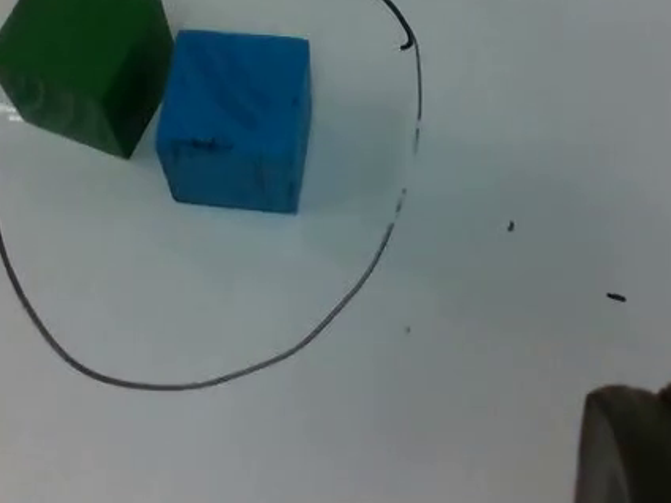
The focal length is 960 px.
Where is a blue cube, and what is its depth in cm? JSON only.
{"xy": [233, 125], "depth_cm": 32.7}
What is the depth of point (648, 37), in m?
0.395
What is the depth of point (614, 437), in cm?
10.6
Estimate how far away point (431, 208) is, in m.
0.366
